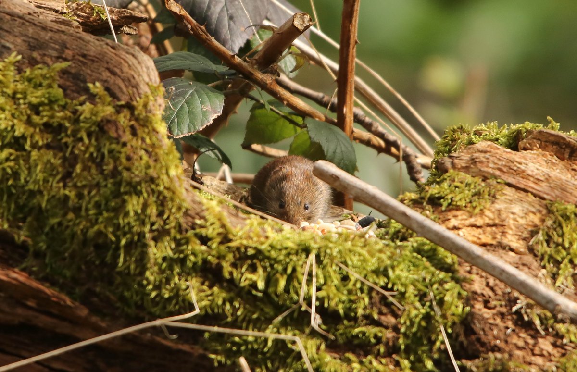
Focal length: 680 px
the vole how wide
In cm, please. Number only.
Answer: 4.1
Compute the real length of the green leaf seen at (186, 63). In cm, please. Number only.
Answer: 3.9
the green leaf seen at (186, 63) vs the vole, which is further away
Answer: vole
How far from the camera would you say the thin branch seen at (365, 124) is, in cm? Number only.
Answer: 43.2
